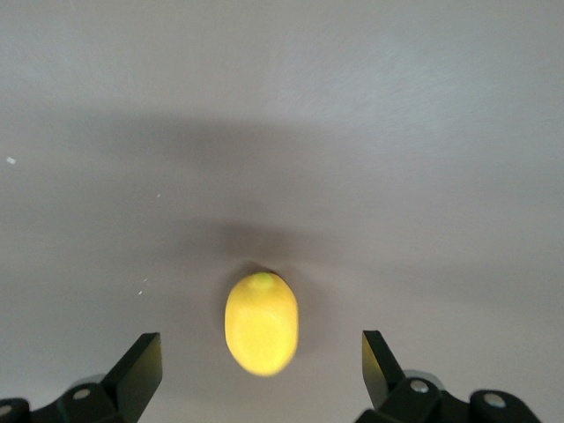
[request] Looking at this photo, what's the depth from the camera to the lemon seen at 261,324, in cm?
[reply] Roughly 26.0 centimeters
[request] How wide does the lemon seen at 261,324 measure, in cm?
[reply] Roughly 5.9 centimeters
